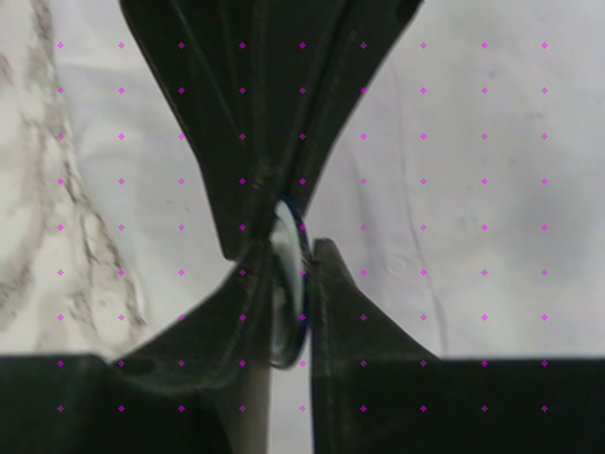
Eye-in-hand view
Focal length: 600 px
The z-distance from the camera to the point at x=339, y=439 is 3 centimeters.
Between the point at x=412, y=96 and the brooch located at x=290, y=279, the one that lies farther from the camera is the point at x=412, y=96.
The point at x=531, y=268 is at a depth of 32 centimeters.
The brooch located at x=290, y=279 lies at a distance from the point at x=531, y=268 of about 22 centimeters.
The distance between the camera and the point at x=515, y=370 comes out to 3 centimeters.
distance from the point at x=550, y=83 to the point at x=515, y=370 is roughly 32 centimeters
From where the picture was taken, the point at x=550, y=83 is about 32 centimeters away.
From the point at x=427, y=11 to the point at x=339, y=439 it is 35 centimeters.
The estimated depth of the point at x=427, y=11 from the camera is 34 centimeters.
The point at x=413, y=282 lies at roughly 33 centimeters from the camera.
